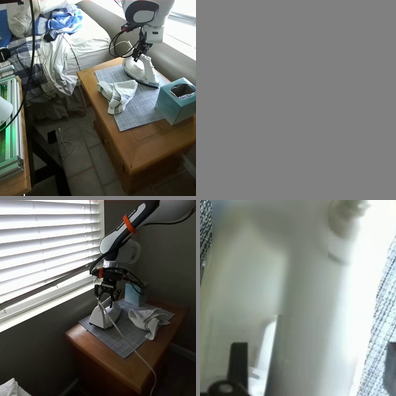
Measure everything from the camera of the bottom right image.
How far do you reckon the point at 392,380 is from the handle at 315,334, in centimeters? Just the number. 5.2
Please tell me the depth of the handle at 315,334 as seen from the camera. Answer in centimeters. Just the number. 13.1
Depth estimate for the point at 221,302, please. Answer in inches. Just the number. 7.9
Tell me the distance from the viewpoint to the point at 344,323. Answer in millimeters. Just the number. 131
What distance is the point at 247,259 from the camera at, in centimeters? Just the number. 19.3
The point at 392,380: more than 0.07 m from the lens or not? Yes.
